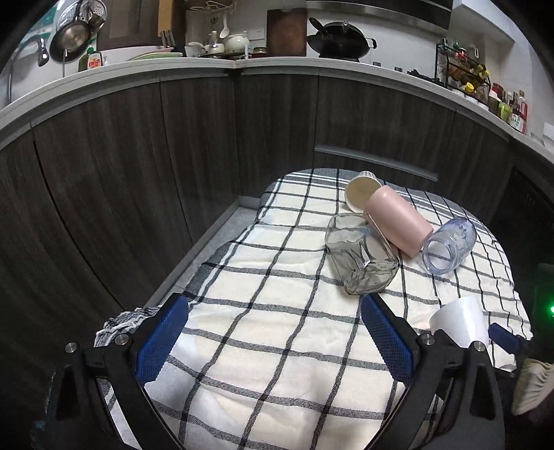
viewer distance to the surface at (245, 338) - 19.6 cm
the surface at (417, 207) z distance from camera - 40.0 cm
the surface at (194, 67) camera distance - 51.4 cm
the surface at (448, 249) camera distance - 22.6 cm
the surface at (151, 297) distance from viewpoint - 65.0 cm
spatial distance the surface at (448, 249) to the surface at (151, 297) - 83.4 cm
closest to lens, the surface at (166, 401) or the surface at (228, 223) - the surface at (166, 401)
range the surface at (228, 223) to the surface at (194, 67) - 78.6 cm
